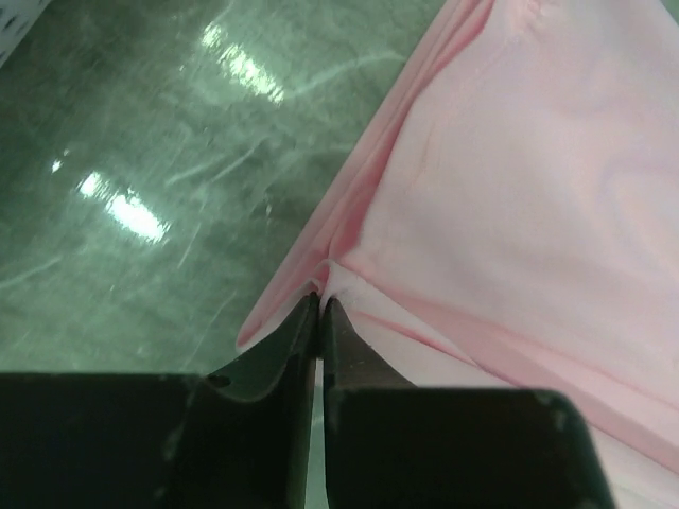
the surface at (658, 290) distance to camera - 8.9 in
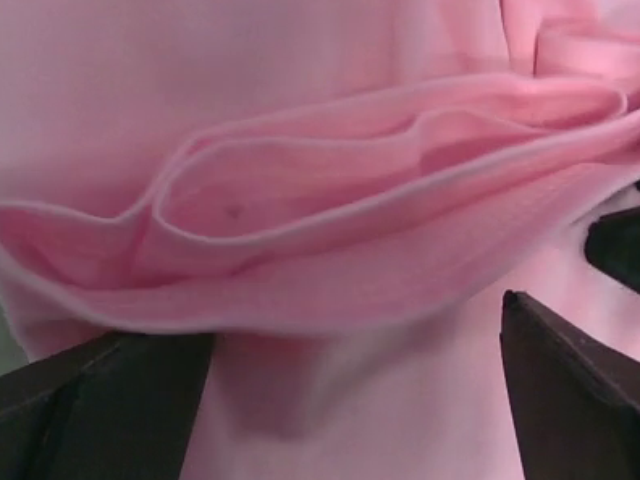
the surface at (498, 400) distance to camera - 7.4 in
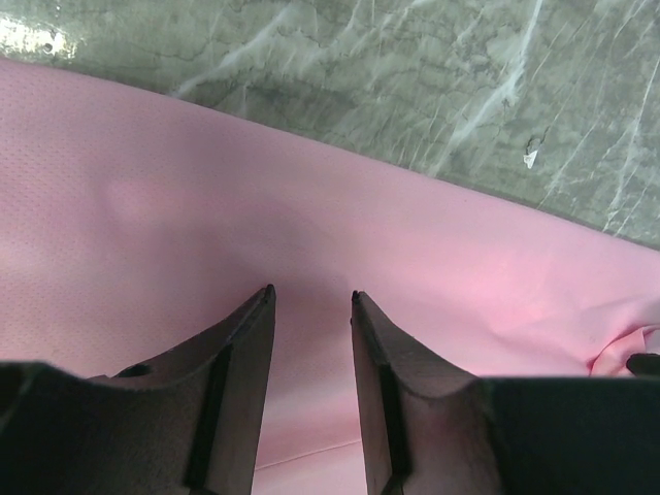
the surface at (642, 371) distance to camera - 11.4 in
